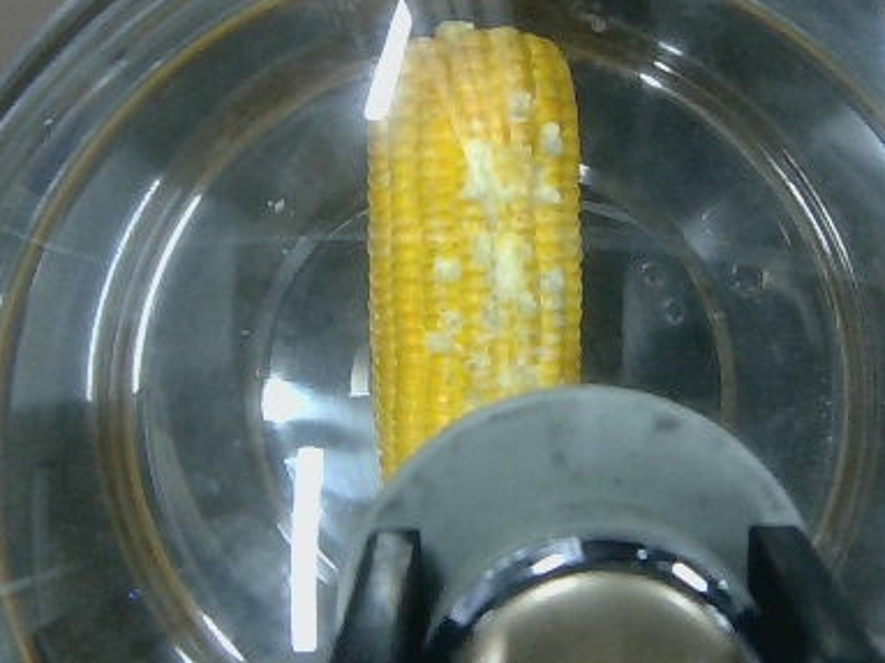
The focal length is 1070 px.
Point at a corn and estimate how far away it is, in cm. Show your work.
Position in the image: (477, 151)
Edges: (370, 248), (578, 248)
Span in the image = 578 - 370 = 208 px
Physical span ≈ 4.8 cm
Distance from the camera = focal length * physical span / span in the image = 1070 * 4.8 / 208 = 24.7 cm
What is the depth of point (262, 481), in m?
0.273
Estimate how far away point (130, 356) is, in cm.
24.4
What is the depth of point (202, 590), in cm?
26.4
